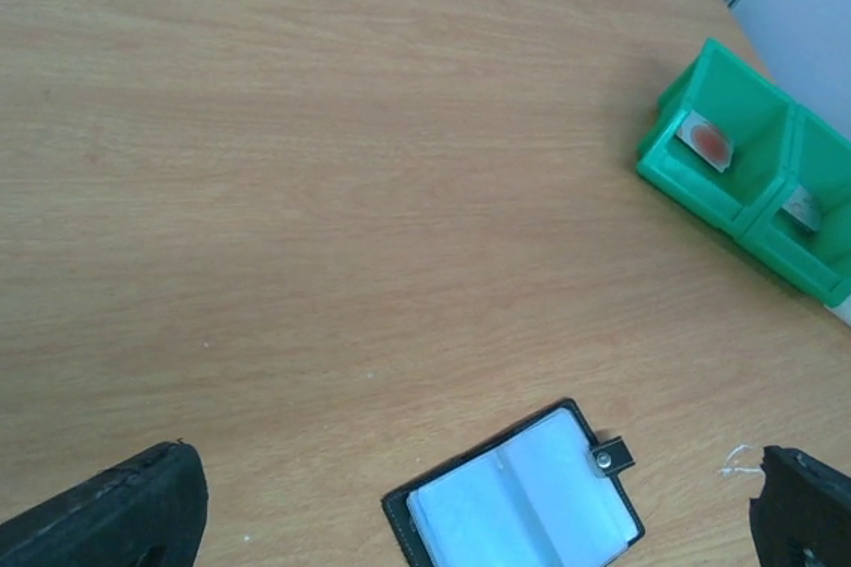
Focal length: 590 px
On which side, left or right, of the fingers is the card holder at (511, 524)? right
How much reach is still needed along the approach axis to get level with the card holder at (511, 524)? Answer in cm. 18.2 centimeters
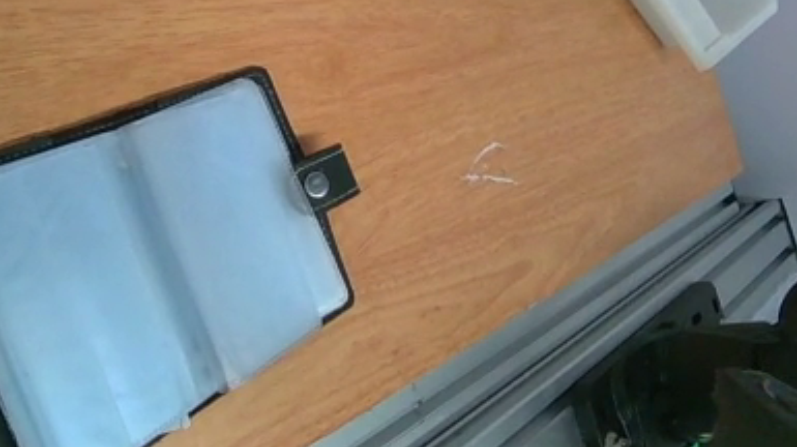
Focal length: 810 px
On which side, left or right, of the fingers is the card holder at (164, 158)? left
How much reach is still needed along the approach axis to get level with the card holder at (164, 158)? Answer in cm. 17.1 centimeters
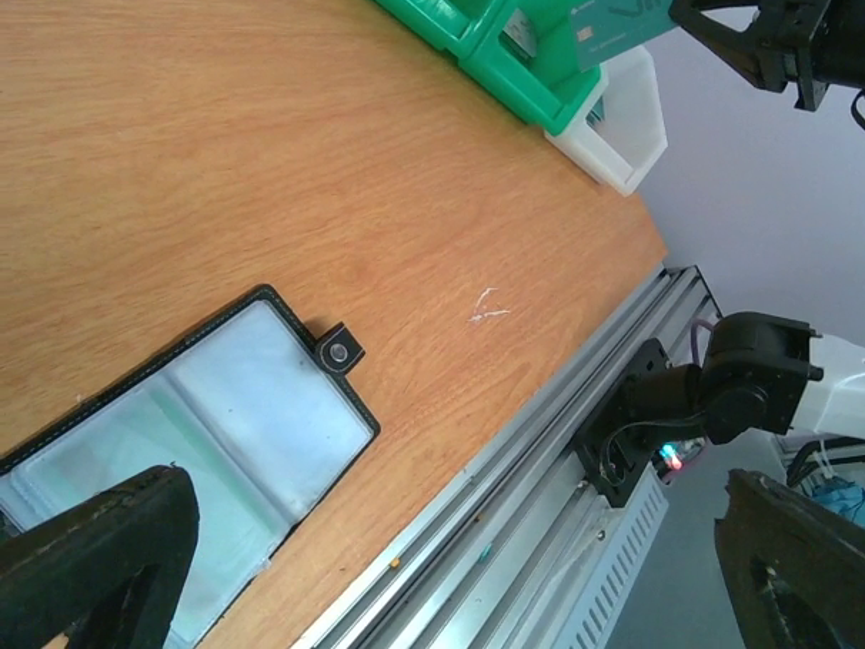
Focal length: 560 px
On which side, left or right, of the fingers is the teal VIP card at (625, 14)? right
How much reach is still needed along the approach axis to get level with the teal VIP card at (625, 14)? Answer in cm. 36.5 centimeters
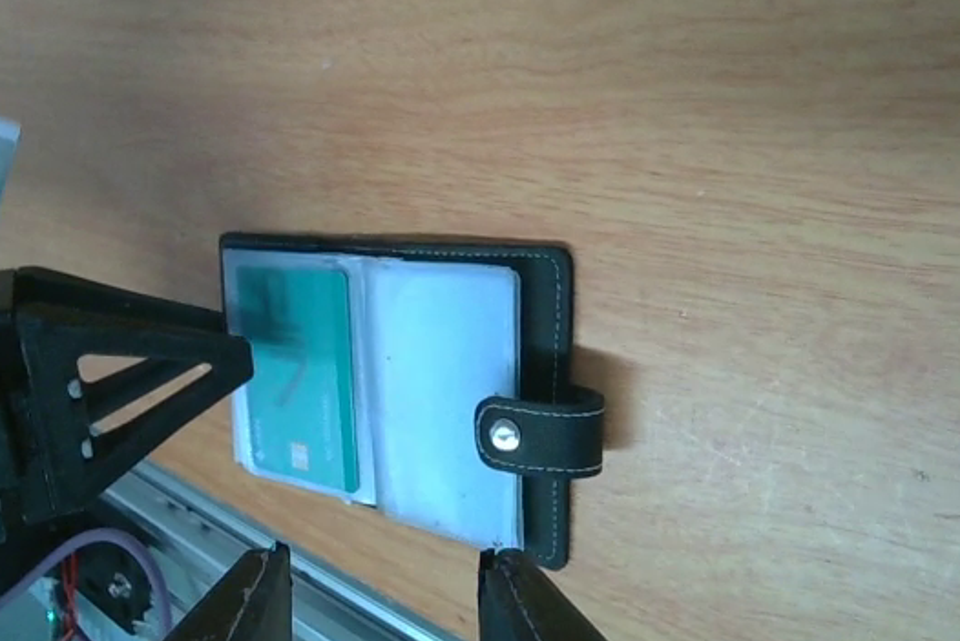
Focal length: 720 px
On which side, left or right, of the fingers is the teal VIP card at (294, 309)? left
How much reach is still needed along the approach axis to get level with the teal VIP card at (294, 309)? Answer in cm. 17.5 centimeters
